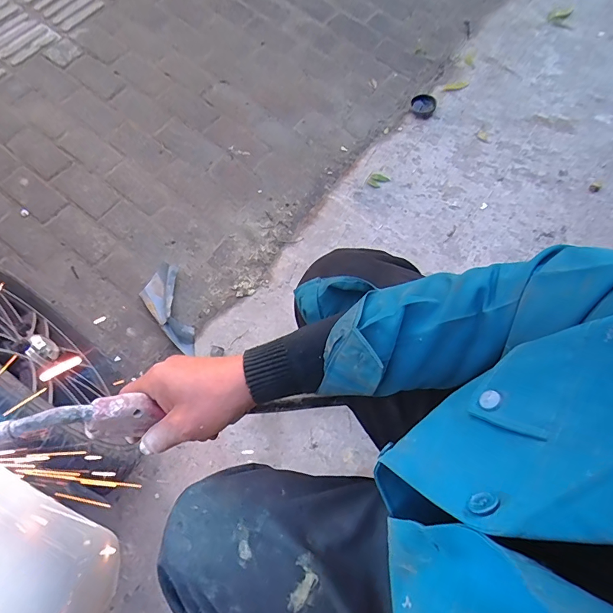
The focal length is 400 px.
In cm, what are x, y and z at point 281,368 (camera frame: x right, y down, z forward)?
(-2.3, 5.8, 37.6)

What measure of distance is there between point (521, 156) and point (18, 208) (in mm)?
1367

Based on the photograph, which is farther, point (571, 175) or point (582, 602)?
point (571, 175)

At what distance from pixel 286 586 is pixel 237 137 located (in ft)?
3.673

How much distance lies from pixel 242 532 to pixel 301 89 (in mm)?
1213

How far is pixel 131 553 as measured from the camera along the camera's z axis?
2.635ft

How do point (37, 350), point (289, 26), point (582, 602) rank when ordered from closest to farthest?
point (582, 602)
point (37, 350)
point (289, 26)

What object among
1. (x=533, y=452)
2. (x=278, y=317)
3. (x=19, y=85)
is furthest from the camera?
(x=19, y=85)

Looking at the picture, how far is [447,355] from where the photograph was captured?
0.360 metres

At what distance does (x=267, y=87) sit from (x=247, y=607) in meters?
1.281

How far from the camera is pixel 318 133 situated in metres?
1.204

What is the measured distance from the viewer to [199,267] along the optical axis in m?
1.056

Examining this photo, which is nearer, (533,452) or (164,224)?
(533,452)

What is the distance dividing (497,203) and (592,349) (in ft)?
2.993

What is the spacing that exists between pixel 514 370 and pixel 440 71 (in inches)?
50.21

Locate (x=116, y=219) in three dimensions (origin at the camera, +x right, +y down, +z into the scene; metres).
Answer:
(-0.515, -0.234, 1.087)

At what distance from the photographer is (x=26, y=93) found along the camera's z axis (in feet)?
3.976

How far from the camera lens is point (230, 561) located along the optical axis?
430 millimetres

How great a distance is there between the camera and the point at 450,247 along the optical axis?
1012mm

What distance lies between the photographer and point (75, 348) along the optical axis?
2.865 feet

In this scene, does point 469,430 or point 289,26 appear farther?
point 289,26

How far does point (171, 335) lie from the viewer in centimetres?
98.0

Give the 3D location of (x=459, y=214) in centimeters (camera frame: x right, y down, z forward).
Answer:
(40.1, -24.2, 105.4)
